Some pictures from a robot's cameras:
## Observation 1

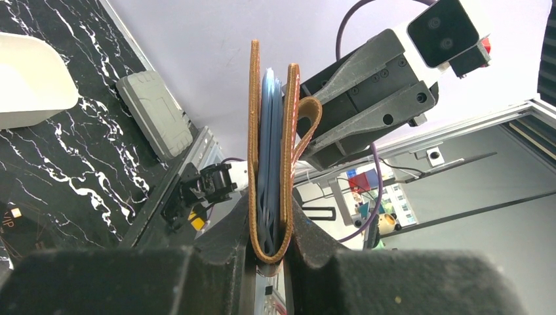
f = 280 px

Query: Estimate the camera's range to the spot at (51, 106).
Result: Around 38.1 centimeters.
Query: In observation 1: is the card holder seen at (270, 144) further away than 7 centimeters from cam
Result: Yes.
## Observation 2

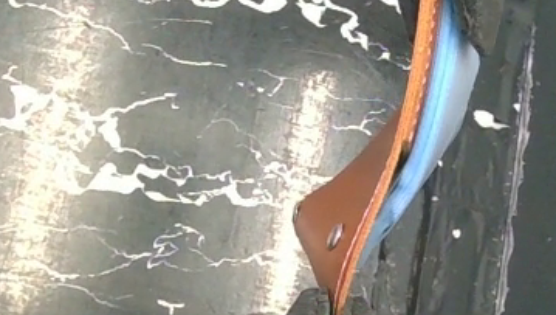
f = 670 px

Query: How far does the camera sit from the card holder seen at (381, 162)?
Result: Around 13.8 centimeters.
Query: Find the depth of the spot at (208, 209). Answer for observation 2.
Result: Around 43.7 centimeters.
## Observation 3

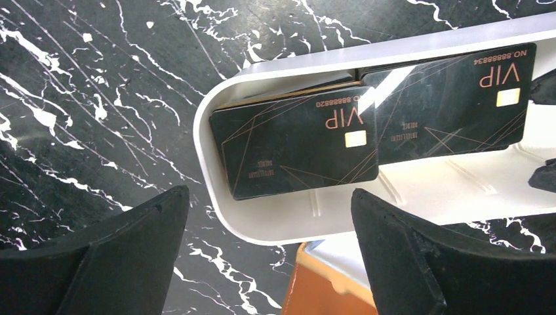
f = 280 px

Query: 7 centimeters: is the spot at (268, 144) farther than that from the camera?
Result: Yes.
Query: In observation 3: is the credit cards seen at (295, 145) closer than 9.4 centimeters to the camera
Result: No.
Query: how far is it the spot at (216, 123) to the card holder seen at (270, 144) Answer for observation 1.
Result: Around 84.6 centimeters.
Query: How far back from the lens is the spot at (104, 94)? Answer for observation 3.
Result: Around 22.1 centimeters.
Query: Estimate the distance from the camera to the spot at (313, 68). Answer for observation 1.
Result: Around 79.8 centimeters.
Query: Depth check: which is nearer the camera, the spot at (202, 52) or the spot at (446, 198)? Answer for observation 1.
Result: The spot at (202, 52).
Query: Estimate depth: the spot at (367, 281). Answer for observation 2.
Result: Around 45.4 centimeters.
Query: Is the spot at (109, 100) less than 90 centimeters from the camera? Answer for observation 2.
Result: Yes.
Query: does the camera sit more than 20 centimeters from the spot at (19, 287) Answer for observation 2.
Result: Yes.
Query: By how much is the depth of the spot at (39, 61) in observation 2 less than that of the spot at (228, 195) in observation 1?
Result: 21.2 centimeters.
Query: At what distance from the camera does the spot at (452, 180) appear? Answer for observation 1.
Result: Around 307.7 centimeters.
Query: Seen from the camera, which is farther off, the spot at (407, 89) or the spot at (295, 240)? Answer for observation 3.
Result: The spot at (295, 240).
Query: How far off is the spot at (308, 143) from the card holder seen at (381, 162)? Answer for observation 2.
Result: Around 32.4 centimeters.
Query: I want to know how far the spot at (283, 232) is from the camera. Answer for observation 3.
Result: Around 17.7 centimeters.
